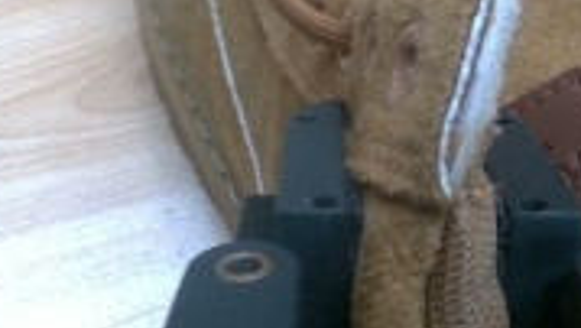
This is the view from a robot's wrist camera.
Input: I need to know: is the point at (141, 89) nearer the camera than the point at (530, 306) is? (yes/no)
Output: No.
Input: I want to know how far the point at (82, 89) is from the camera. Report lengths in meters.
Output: 0.221
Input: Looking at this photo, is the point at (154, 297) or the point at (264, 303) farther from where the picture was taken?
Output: point at (154, 297)
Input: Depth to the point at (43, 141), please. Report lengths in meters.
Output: 0.215
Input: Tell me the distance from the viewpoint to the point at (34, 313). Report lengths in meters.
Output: 0.198
